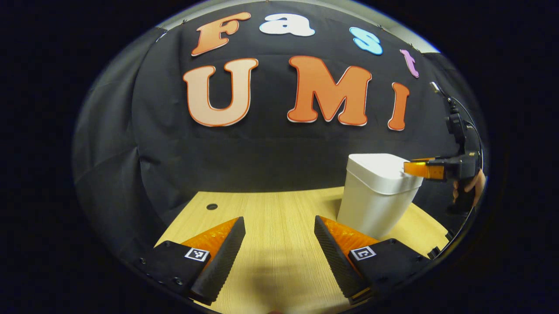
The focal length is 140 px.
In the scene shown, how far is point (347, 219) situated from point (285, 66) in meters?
0.640

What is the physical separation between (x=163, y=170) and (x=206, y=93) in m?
0.388

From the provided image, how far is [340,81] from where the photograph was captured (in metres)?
0.433

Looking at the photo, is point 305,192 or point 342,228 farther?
point 305,192

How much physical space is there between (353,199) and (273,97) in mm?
463

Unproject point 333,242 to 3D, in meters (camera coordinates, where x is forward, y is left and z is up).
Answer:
(0.084, -0.042, -0.073)

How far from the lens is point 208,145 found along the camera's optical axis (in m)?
0.491

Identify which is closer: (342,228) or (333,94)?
(342,228)

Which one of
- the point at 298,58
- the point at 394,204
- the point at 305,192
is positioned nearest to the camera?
the point at 394,204

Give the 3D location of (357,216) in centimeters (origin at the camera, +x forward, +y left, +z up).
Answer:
(33.4, -23.1, -19.1)

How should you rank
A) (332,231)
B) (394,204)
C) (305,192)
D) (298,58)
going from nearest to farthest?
(332,231) → (394,204) → (298,58) → (305,192)

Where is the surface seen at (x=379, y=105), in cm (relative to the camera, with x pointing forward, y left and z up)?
(49.5, -47.8, 29.2)

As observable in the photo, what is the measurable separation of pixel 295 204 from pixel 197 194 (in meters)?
0.476

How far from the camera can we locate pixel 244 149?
52.3 centimetres

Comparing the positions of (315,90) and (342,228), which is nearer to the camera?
(342,228)

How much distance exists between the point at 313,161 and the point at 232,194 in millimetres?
417

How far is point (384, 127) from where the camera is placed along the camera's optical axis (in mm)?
550

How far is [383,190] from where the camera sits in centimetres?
24.9

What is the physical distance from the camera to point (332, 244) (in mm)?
83

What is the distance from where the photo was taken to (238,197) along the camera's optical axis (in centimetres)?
60.8

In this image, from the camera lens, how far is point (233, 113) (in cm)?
44.8

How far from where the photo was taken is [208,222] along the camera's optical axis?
1.447 ft
